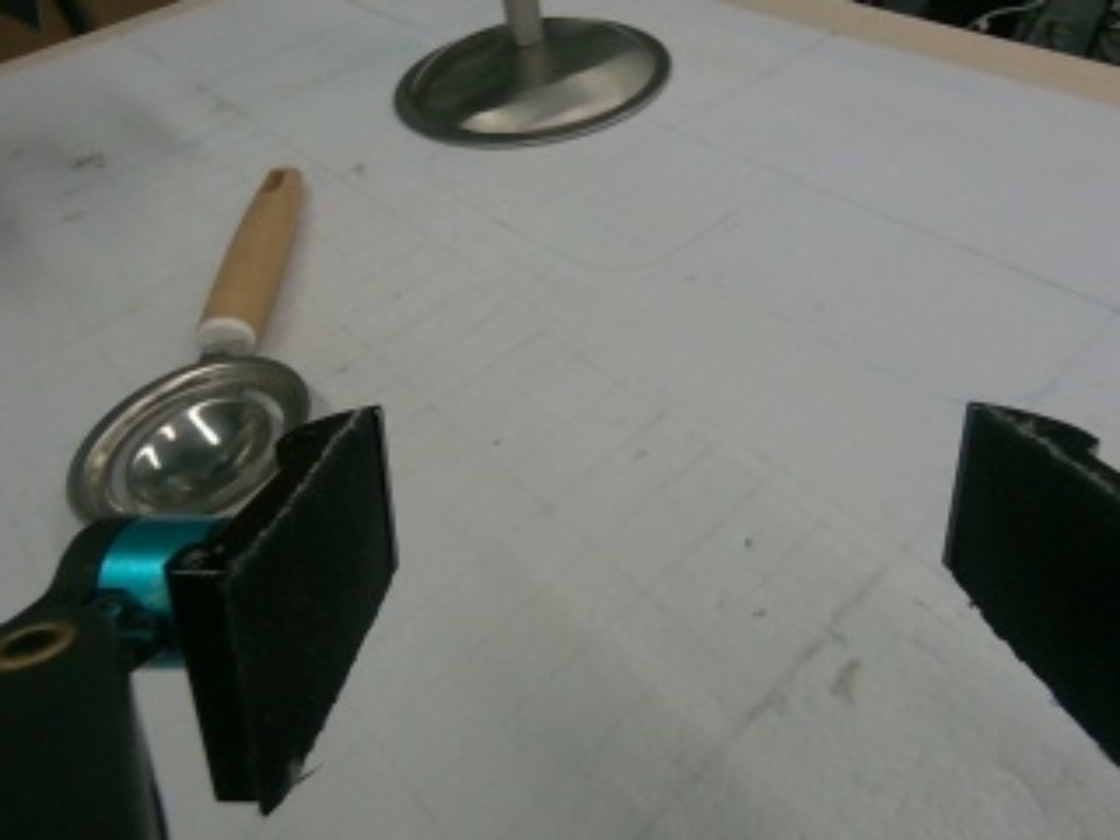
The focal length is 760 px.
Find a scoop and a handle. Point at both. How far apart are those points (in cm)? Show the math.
Scoop: pixel (176, 449), depth ≈ 23.3 cm
Handle: pixel (253, 267), depth ≈ 28.1 cm
Offset across the image ≈ 6.6 cm
Depth offset = 28.1 − 23.3 = 4.8 cm
Distance = √(offset across the image² + depth offset²) = √(6.6² + 4.8²) = 8.2 cm
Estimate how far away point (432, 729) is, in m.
0.173
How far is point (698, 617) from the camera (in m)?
0.185
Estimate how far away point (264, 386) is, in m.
0.242
